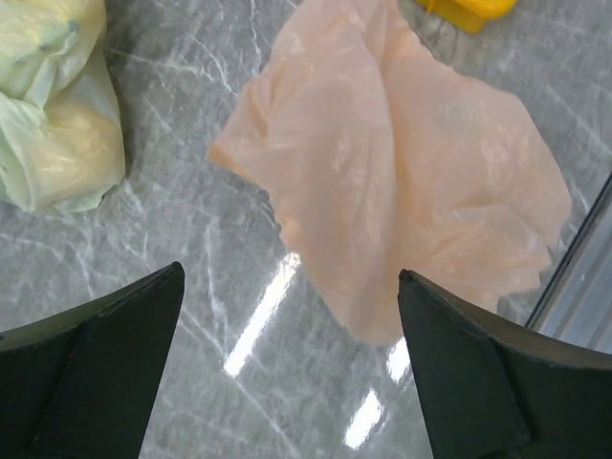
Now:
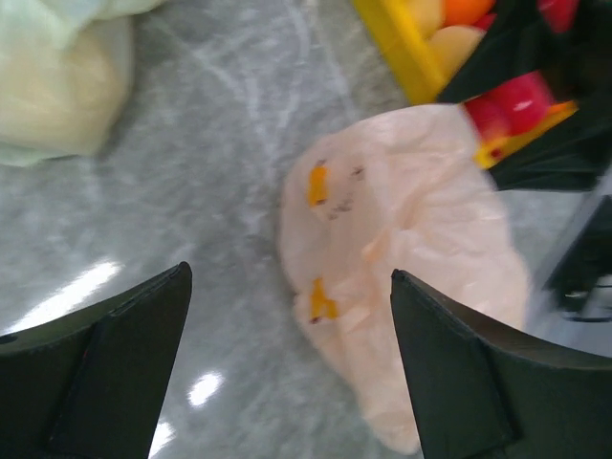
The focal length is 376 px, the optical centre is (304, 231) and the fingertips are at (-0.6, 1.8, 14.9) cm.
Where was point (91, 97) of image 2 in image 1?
[86, 143]
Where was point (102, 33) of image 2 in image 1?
[73, 96]
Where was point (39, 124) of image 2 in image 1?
[67, 177]
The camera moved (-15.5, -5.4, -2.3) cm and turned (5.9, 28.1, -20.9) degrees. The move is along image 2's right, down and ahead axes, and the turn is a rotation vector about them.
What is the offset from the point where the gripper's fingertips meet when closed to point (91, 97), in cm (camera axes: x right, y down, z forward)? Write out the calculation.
In image 1: (86, 143)
Lens distortion: small
With the camera's turn undone = (86, 143) rotated by (-5.9, -28.1, 20.9) degrees = (-192, -7)
Disparity in x = -192 − 91 = -283 px
Pixels from centre = -192 − 304 = -496 px
Depth = (focal length × move right − pixels from centre × move ahead) / disparity = (376 × (-15.5) − (-496) × (-2.3)) / (-283) = (-5828 − 1140.8) / (-283) = -6968.8 / (-283) = 24.6 cm
Right of the camera ≈ -14.2 cm
Down from the camera ≈ -9.0 cm
From the fingertips = (right, down, depth) − fingertips = (-14.2, -9.0, 24.6) − (-0.6, 1.8, 14.9) = (-13.6, -10.8, 9.7) cm
If I closed now, would that point be between the fingertips? no
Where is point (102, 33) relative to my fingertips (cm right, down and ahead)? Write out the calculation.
In image 1: (73, 96)
Lens distortion: small
With the camera's turn undone = (73, 96) rotated by (-5.9, -28.1, 20.9) degrees = (-180, -76)
Disparity in x = -180 − 102 = -282 px
Pixels from centre = -180 − 304 = -484 px
Depth = (focal length × move right − pixels from centre × move ahead) / disparity = (376 × (-15.5) − (-484) × (-2.3)) / (-282) = (-5828 − 1113.2) / (-282) = -6941.2 / (-282) = 24.6 cm
Right of the camera ≈ -13.4 cm
Down from the camera ≈ -13.2 cm
From the fingertips = (right, down, depth) − fingertips = (-13.4, -13.2, 24.6) − (-0.6, 1.8, 14.9) = (-12.8, -15.0, 9.7) cm
If I closed now, would that point be between the fingertips? no
